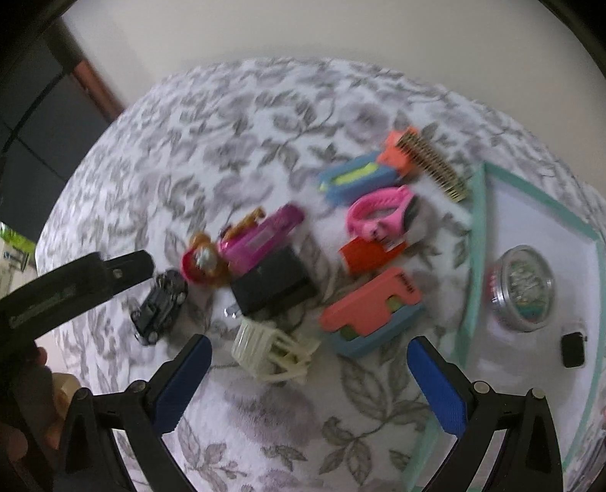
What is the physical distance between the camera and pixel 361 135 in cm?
23.9

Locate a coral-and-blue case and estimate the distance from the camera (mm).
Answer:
(370, 311), 147 mm

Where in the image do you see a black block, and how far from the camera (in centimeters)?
[275,284], 14.5 centimeters

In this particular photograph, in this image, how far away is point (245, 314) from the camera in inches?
5.66

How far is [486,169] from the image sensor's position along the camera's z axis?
173mm

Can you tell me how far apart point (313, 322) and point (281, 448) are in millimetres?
107

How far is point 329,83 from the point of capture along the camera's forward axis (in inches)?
11.76

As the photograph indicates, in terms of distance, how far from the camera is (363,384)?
14.4cm

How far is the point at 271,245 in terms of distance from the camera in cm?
17.0

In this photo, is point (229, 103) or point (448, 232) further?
point (229, 103)

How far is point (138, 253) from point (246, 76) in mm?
413

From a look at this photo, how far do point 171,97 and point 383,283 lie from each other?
0.577 metres

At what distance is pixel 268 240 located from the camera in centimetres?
16.8

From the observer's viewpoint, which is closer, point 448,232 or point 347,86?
point 448,232

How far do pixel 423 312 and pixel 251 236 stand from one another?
0.140 metres

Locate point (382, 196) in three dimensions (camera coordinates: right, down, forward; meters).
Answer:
(0.067, -0.043, 0.190)

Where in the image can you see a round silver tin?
(521, 288)

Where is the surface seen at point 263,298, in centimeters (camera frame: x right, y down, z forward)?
(-2.5, 3.3, 14.3)

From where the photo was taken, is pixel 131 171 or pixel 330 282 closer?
pixel 330 282

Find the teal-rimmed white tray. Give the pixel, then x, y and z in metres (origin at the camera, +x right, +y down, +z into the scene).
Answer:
(475, 227), at (0.148, -0.020, 0.164)

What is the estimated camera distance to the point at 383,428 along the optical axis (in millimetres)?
126
